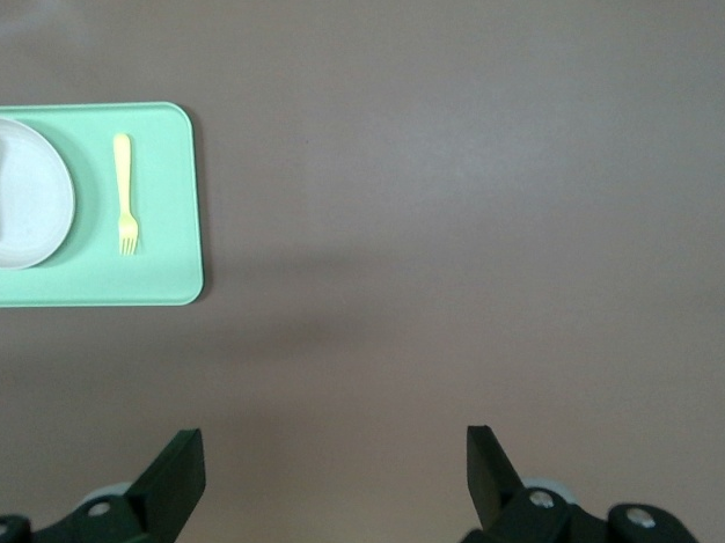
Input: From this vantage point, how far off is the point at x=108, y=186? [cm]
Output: The point at x=108, y=186 sits about 59.7 centimetres away.
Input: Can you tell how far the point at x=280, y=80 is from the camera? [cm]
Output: It's about 56.9 centimetres away.
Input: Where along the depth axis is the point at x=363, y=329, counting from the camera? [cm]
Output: Close to 61.5 centimetres.
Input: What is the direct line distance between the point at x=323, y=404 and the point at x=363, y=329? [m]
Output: Looks like 0.124 metres.
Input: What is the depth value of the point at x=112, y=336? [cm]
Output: Approximately 63.3 centimetres.
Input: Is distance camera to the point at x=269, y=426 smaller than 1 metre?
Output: Yes.
